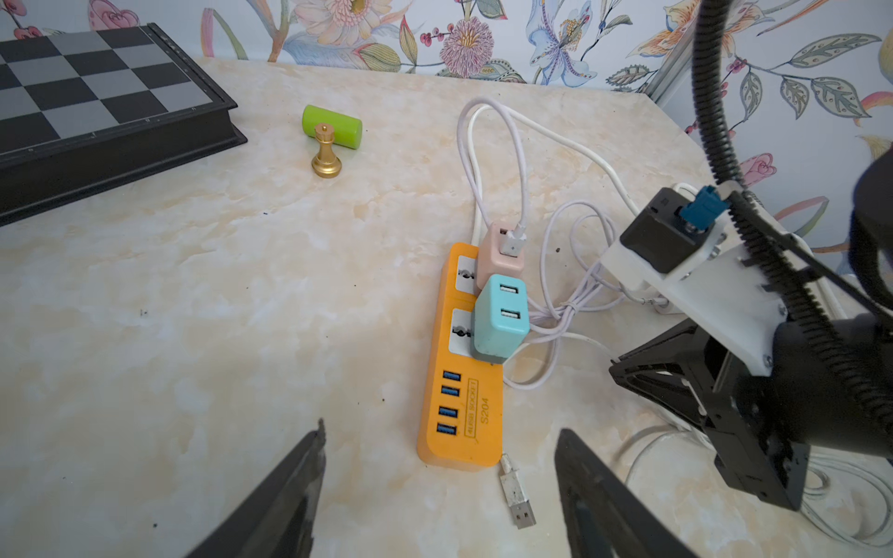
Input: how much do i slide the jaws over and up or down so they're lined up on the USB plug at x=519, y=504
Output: Right 5.1 centimeters, then down 13.3 centimeters
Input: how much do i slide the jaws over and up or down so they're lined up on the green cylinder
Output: Left 9.9 centimeters, then up 6.7 centimeters
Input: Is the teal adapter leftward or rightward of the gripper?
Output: Right
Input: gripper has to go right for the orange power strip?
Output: Yep
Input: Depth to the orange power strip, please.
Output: 19.1 centimeters
